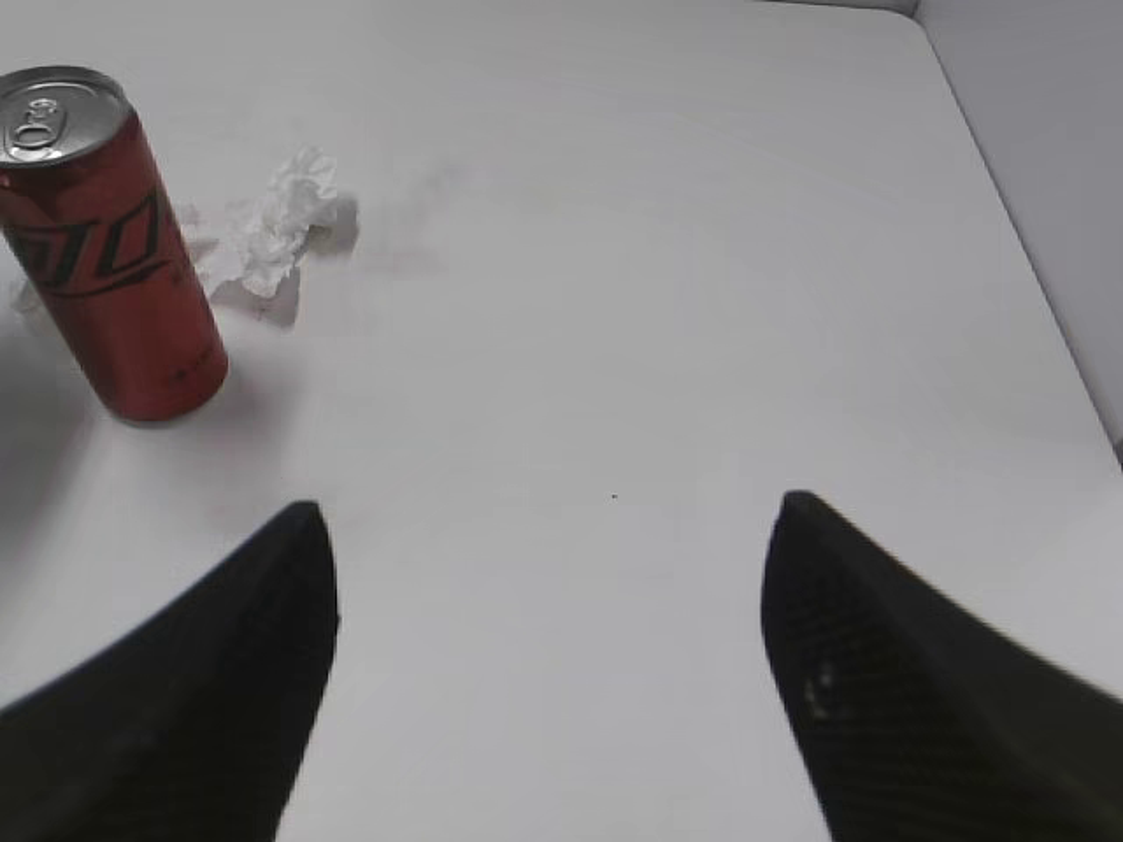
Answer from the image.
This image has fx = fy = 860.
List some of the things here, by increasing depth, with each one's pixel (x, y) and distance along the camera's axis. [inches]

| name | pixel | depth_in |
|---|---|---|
| red soda can | [86, 213] | 11.3 |
| crumpled white tissue | [258, 244] | 16.7 |

